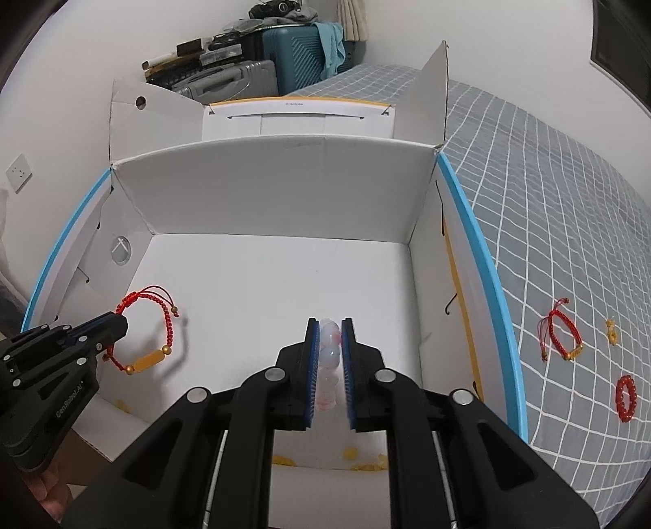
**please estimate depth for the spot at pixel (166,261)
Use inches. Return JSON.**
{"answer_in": 9.8}

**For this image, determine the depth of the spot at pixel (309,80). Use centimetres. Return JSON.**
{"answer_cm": 72.9}

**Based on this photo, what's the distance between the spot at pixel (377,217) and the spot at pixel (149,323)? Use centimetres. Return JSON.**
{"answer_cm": 25.9}

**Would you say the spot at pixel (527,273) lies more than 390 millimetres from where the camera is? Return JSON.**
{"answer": false}

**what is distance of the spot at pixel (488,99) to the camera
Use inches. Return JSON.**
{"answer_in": 25.0}

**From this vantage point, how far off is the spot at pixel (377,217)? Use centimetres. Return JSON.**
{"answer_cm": 23.8}

